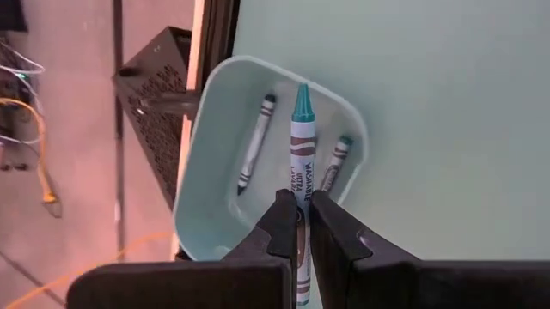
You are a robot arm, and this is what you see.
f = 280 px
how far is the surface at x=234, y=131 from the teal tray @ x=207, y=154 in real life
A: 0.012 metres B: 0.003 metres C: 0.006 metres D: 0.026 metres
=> D
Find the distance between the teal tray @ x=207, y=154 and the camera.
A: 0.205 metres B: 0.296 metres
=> A
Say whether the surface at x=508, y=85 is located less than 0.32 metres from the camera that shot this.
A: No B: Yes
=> B
